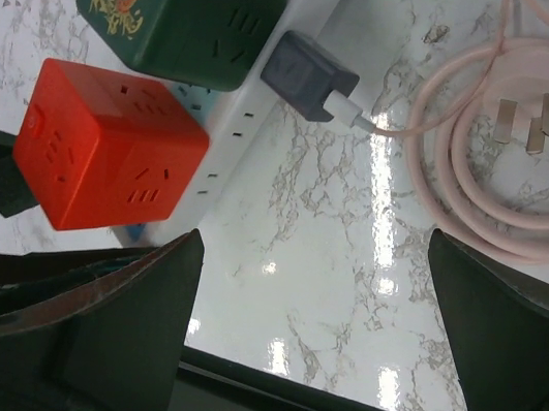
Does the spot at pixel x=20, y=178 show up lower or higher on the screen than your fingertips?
Higher.
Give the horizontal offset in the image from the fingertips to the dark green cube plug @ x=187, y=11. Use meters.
0.045m left.
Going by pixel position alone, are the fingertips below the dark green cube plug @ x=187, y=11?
Yes.
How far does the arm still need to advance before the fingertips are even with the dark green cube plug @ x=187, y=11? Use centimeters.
6.1cm.
